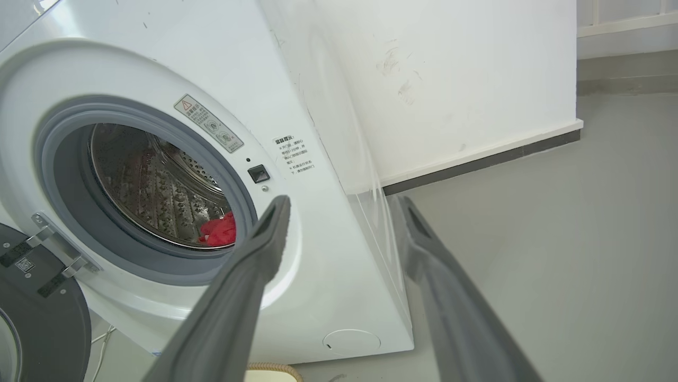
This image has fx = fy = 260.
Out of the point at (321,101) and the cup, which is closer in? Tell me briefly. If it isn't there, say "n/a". n/a
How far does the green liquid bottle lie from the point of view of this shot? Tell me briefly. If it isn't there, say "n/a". n/a
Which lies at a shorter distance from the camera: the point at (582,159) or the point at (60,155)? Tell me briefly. The point at (60,155).
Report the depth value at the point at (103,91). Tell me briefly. 293 mm or so.
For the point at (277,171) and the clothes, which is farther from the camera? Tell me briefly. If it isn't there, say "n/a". Looks like the clothes.
